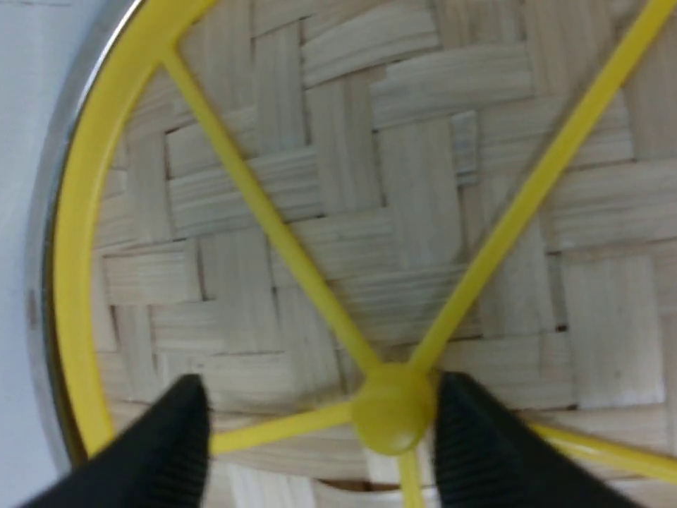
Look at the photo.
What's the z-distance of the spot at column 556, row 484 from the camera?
8.0 cm.
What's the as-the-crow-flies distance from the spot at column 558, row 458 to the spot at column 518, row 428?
0.9 cm.
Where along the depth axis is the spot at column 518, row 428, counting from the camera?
9.5 cm.
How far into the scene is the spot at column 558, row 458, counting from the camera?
8.7 cm.
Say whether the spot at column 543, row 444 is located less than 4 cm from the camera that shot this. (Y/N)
N.
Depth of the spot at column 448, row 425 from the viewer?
10.8 cm.
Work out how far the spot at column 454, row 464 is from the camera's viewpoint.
10.6 cm.
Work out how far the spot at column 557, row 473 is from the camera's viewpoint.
8.3 cm.
